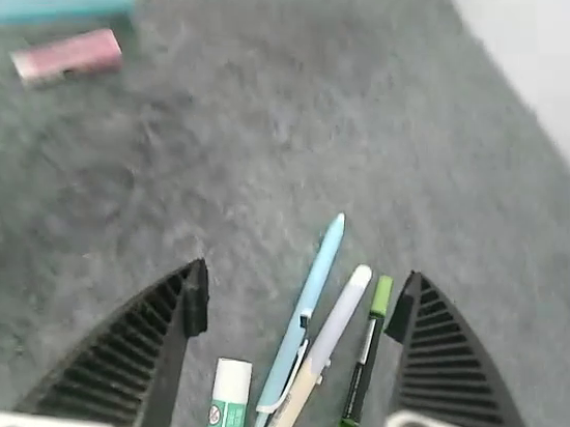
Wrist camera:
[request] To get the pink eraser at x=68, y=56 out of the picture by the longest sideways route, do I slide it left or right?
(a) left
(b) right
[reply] b
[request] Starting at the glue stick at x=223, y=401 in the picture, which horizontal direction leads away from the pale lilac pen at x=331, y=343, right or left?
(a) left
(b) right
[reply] a
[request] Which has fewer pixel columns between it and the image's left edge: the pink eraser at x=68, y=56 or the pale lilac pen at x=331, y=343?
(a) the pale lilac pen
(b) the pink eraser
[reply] b
